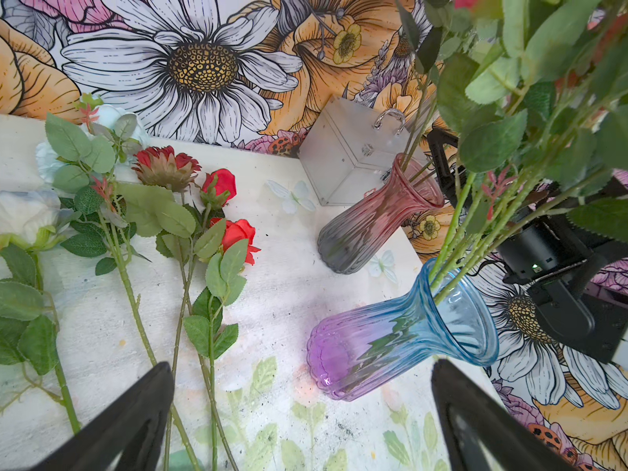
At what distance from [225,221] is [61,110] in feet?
0.97

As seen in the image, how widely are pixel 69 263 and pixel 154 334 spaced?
0.12 metres

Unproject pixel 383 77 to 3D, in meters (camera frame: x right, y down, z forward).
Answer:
(0.151, -0.324, 0.575)

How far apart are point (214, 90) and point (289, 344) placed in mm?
407

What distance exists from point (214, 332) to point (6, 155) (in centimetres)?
32.2

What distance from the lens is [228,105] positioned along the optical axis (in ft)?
1.56

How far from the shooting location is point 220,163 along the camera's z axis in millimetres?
499

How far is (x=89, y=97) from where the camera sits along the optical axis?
351 mm

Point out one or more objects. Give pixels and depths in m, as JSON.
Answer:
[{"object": "red flowers", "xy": [236, 234], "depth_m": 0.358}]

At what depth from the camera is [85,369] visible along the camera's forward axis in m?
0.26

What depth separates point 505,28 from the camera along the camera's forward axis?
6.12 inches

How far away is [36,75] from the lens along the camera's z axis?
12.81 inches

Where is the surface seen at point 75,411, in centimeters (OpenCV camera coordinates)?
(-21.8, 15.1, 23.8)

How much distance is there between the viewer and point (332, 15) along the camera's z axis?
422 millimetres

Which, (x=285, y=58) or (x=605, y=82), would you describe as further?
(x=285, y=58)

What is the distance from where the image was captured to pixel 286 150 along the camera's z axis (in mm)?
641

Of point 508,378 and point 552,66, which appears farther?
point 508,378

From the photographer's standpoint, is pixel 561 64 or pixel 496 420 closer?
pixel 496 420
